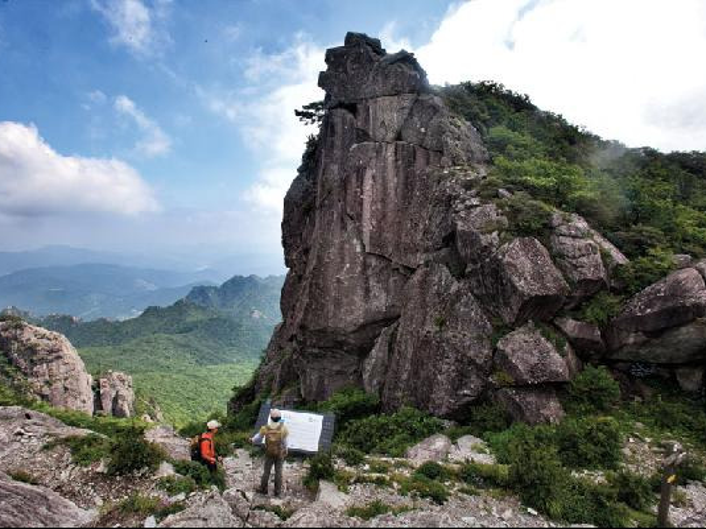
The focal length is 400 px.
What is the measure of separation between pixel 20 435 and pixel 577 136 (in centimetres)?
4518

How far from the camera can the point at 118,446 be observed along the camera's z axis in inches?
573

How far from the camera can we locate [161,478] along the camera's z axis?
13.4m

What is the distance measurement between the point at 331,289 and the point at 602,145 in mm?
31119

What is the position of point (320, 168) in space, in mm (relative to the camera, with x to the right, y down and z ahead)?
(-2722, -7896, 32830)

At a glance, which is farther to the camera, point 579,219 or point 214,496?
point 579,219

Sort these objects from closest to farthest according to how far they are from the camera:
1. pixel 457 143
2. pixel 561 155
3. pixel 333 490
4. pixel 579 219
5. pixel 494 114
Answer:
pixel 333 490
pixel 579 219
pixel 457 143
pixel 561 155
pixel 494 114

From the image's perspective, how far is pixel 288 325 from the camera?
128ft

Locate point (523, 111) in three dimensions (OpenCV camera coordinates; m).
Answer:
(17.53, -15.81, 42.11)

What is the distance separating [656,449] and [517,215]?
1149 cm

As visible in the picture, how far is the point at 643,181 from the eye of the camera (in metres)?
28.1

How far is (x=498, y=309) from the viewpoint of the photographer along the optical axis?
20.1 metres

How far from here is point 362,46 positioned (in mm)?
32637

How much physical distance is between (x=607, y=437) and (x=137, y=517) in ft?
52.0

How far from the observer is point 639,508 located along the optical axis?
12028mm

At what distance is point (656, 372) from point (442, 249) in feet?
38.0

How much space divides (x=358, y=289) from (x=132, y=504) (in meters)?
18.3

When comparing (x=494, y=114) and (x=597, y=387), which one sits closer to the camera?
(x=597, y=387)

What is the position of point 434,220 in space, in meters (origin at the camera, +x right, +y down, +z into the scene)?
(5.12, -2.74, 25.41)

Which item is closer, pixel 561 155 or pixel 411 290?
pixel 411 290

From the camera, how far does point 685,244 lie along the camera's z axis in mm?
21671

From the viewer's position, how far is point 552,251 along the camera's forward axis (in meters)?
20.4

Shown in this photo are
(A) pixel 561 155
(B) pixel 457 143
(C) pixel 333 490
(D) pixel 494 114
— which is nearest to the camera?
(C) pixel 333 490
